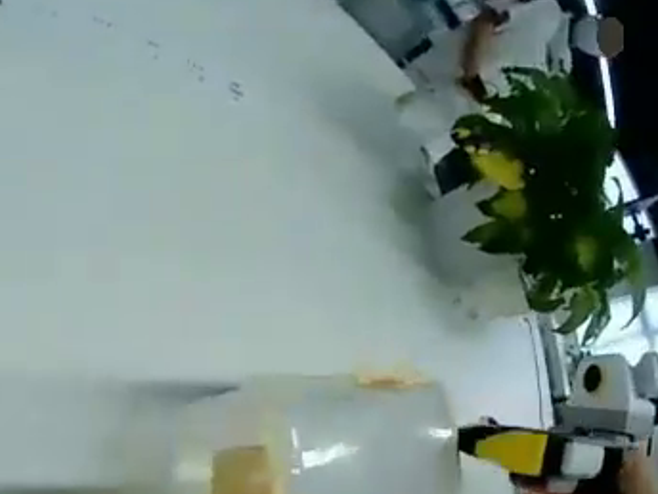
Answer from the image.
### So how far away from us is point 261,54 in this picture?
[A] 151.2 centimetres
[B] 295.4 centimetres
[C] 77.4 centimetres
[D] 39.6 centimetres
D

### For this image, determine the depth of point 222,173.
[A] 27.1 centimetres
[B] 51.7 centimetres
A

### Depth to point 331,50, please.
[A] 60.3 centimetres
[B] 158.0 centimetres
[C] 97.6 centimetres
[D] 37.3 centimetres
A

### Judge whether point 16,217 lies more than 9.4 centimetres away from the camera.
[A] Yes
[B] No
A

